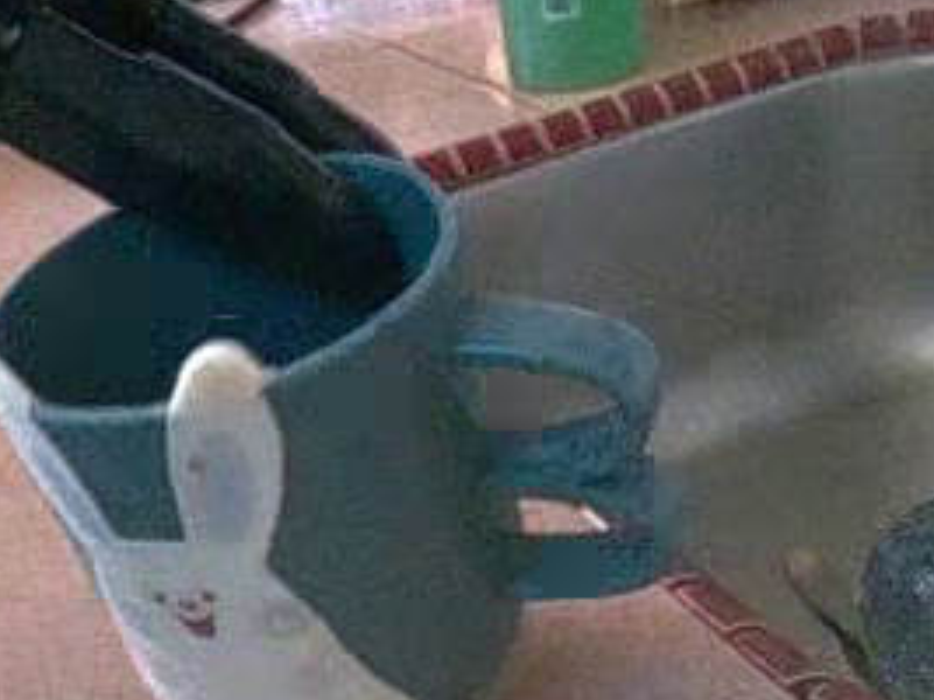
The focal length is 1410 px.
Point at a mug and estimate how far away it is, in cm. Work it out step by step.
Pixel: (274, 484)
Endpoints: (94, 576), (570, 309)
Size in the image = √((570 - 94)² + (576 - 309)²) = 546 px
Physical size ≈ 8.6 cm
Distance = focal length × physical size / size in the image = 1410 × 8.6 / 546 = 22.2 cm
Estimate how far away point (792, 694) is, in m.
0.26
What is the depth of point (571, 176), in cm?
56.4
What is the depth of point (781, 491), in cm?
58.1
